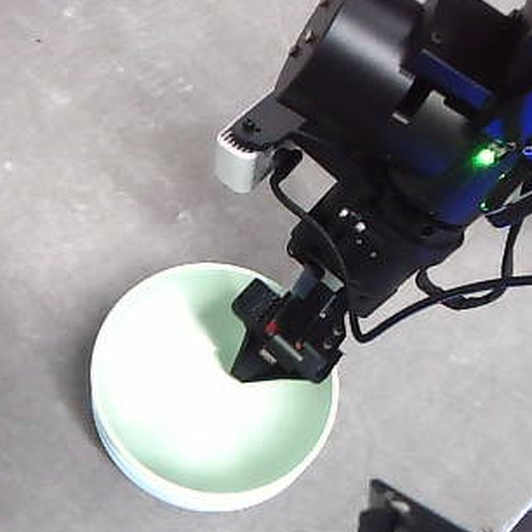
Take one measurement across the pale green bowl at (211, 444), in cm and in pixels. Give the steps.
Physical size: about 14.8 cm
Edges: (128, 291), (279, 491)
Apparent size = sqrt((279 - 128)^2 + (491 - 291)^2) = 251 px
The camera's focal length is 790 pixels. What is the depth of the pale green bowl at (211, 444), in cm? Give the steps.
Depth = focal length * physical size / apparent size = 790 * 14.8 / 251 = 46.6 cm
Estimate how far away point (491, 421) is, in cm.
53.7
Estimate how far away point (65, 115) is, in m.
0.606
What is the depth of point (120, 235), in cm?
56.6
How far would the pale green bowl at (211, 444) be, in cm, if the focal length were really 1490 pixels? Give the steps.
Depth = focal length * physical size / apparent size = 1490 * 14.8 / 251 = 87.9 cm
